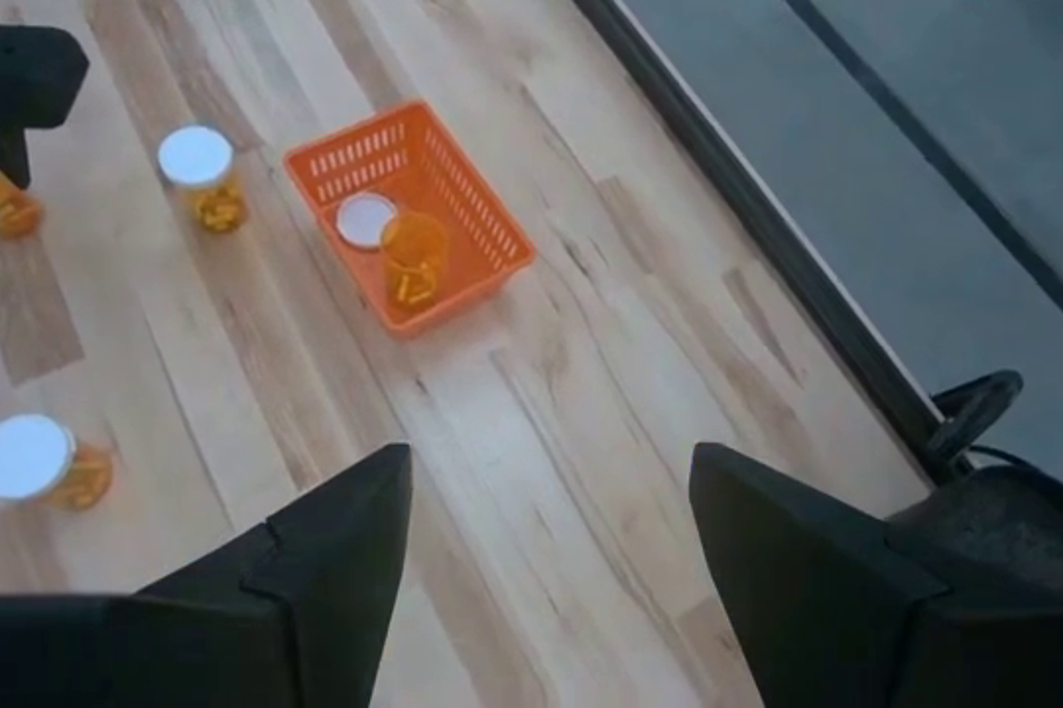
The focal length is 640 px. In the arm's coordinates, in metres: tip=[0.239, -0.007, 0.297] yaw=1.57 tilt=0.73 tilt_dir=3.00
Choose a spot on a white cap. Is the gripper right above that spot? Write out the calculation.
White cap: pixel (24, 453)
Spot straight below the gripper: (448, 560)
Offset right in the image ≈ -0.228 m
Offset up in the image ≈ 0.047 m
Image right, in the arm's axes = (cos(yaw), sin(yaw)) = (cos(1.57), sin(1.57)) = (0.001, 1.000)
Image up, in the arm's axes = (-sin(yaw), cos(yaw)) = (-1.000, 0.001)
Move = offset right · image right + offset up · image up = -0.228 · (0.001, 1.000) + 0.047 · (-1.000, 0.001) = (-0.047, -0.228) m
New position = tip + move = (0.239, -0.007) + (-0.047, -0.228) = (0.192, -0.235) m
Distance to move = √((-0.047)² + (-0.228)²) = 0.233 m
Lined up (within 0.02 m)? 0.233 ≥ 0.02, so no
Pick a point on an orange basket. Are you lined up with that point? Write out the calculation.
Orange basket: pixel (396, 156)
Spot straight below the gripper: (448, 560)
Offset right in the image ≈ -0.049 m
Offset up in the image ≈ 0.291 m
Image right, in the arm's axes = (cos(yaw), sin(yaw)) = (cos(1.57), sin(1.57)) = (0.001, 1.000)
Image up, in the arm's axes = (-sin(yaw), cos(yaw)) = (-1.000, 0.001)
Move = offset right · image right + offset up · image up = -0.049 · (0.001, 1.000) + 0.291 · (-1.000, 0.001) = (-0.291, -0.049) m
New position = tip + move = (0.239, -0.007) + (-0.291, -0.049) = (-0.052, -0.056) m
Distance to move = √((-0.291)² + (-0.049)²) = 0.295 m
Lined up (within 0.02 m)? 0.295 ≥ 0.02, so no
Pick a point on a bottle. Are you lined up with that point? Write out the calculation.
Bottle: pixel (195, 150)
Spot straight below the gripper: (448, 560)
Offset right in the image ≈ -0.175 m
Offset up in the image ≈ 0.249 m
Image right, in the arm's axes = (cos(yaw), sin(yaw)) = (cos(1.57), sin(1.57)) = (0.001, 1.000)
Image up, in the arm's axes = (-sin(yaw), cos(yaw)) = (-1.000, 0.001)
Move = offset right · image right + offset up · image up = -0.175 · (0.001, 1.000) + 0.249 · (-1.000, 0.001) = (-0.249, -0.175) m
New position = tip + move = (0.239, -0.007) + (-0.249, -0.175) = (-0.010, -0.182) m
Distance to move = √((-0.249)² + (-0.175)²) = 0.304 m
Lined up (within 0.02 m)? 0.304 ≥ 0.02, so no
